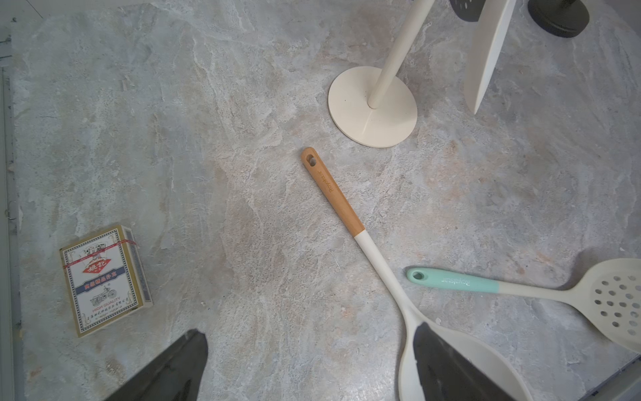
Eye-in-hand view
For alignment with the wood-handled cream slotted spoon seen at x=488, y=361, what lateral step should the arm take?
a) right by 0.20 meters b) left by 0.20 meters
-> a
In the wrist camera, up or down from the end effector centerline, how far is the wood-handled cream slotted spoon seen at x=488, y=361?
a) up by 0.17 meters b) down by 0.17 meters
-> b
Robot: what's my move to the wooden handle seen at x=310, y=157 in my own frame, on all axes? Roughly is fine.
-> left by 0.00 meters / up by 0.01 meters / forward by 0.23 meters
